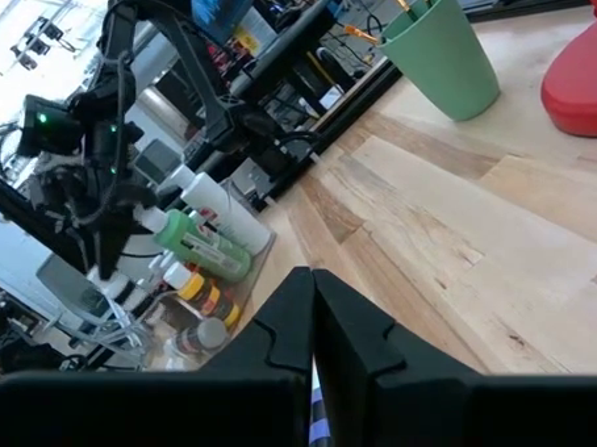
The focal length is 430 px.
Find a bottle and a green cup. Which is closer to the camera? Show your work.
Bottle: at (197, 245), depth ≈ 58.1 cm
Green cup: at (431, 46), depth ≈ 40.7 cm
Depths: 40.7 < 58.1
Closer: green cup
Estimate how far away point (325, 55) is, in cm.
136.9
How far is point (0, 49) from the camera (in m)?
4.002
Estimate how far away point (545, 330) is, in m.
0.241
